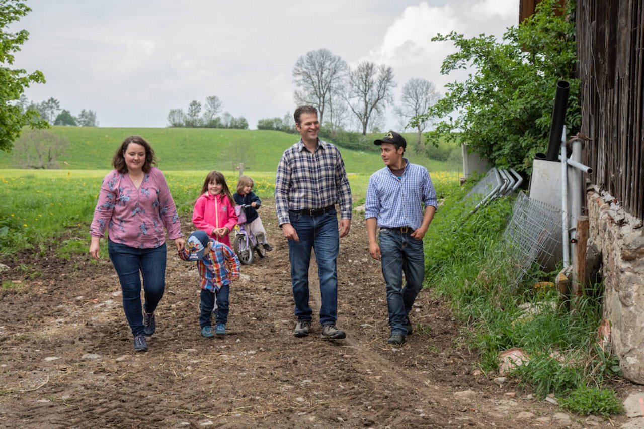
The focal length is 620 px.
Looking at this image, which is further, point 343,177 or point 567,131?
point 567,131

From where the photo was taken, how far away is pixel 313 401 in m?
4.38

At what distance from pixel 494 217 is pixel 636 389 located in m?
4.32

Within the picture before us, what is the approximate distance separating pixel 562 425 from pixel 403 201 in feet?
8.23

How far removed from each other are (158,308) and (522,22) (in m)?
8.23

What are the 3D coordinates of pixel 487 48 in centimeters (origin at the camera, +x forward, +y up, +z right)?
(1083, 290, 289)

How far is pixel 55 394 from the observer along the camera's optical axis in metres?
4.48

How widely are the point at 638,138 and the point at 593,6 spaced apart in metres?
3.52

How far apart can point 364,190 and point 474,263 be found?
16986 mm

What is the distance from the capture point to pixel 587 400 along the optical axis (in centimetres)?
421

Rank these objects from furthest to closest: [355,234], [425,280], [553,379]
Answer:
[355,234] → [425,280] → [553,379]

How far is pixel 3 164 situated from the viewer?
51.0 m

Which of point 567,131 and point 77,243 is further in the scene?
point 77,243

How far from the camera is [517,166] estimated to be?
10.5 meters

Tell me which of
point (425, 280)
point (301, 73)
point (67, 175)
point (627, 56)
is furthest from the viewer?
point (301, 73)

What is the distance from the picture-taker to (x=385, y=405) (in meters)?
4.27

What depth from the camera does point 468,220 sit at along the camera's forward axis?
353 inches

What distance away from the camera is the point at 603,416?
13.4ft

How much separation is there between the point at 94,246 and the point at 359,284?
436 centimetres

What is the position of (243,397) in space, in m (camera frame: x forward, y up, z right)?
(4.43, -1.31, -0.56)

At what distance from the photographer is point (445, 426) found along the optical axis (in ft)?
12.9

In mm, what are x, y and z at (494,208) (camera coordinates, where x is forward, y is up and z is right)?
(8844, 83, 2462)

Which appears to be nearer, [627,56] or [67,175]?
[627,56]
